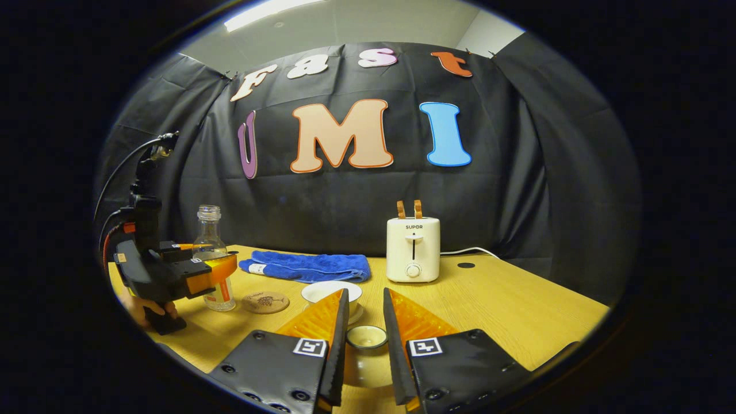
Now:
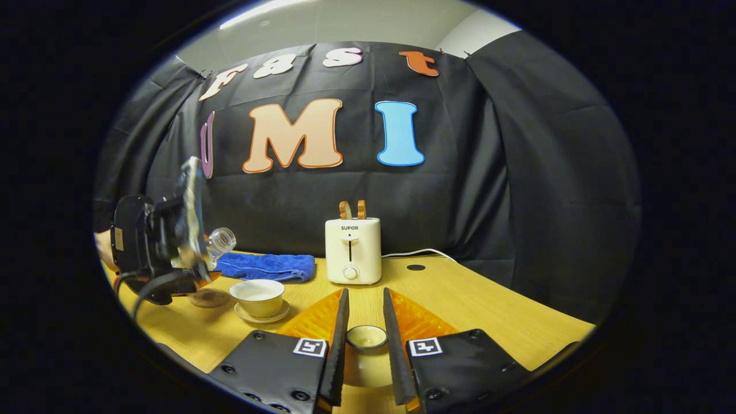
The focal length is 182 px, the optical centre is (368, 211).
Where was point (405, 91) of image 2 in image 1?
[445, 92]
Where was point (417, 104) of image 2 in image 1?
[459, 105]
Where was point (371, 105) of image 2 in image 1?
[415, 106]
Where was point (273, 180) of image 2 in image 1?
[323, 180]
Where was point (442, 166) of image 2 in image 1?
[488, 166]
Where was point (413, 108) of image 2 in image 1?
[455, 109]
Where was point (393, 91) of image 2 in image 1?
[434, 92]
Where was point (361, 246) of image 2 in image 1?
[424, 245]
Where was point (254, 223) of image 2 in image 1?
[302, 223]
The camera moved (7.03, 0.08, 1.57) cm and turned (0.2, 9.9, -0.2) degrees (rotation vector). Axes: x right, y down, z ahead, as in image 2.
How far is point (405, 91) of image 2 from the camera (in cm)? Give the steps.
In image 1: (445, 92)
Lens distortion: too large to triangulate
Depth by eye ≈ 59.2 cm
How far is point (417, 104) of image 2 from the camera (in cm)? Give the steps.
In image 1: (459, 105)
Lens distortion: too large to triangulate
Depth by eye ≈ 59.4 cm
